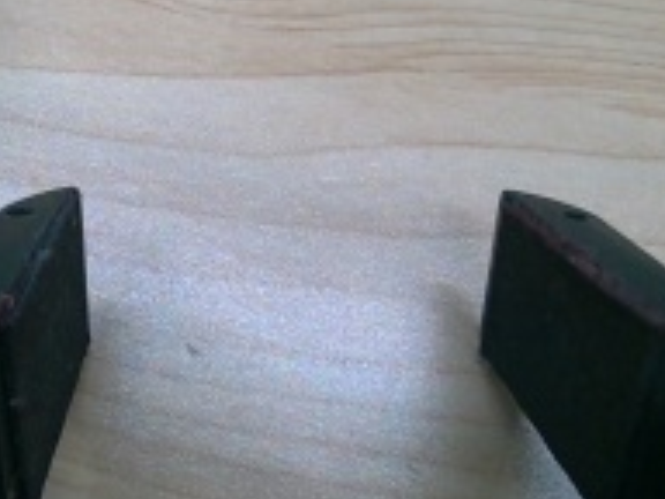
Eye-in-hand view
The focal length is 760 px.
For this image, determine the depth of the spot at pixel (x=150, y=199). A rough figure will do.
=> 5 inches
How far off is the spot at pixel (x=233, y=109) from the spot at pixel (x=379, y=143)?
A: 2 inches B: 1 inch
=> B
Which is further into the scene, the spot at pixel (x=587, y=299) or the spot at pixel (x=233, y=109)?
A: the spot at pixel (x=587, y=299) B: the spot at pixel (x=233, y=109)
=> B
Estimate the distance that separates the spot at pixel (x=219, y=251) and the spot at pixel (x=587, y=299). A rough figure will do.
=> 2 inches
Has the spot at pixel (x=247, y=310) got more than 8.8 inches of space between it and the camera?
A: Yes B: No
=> B
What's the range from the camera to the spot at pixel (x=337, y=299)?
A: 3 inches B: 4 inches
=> B
